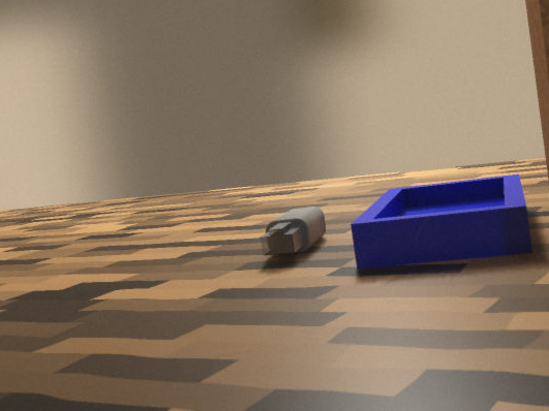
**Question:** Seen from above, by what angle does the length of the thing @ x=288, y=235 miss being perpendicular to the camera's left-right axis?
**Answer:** Approximately 15°

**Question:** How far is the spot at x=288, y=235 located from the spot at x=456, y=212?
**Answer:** Approximately 6.1 cm

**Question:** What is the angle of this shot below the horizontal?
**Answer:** Approximately 6°

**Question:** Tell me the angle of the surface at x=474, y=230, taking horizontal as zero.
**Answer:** Approximately 90°

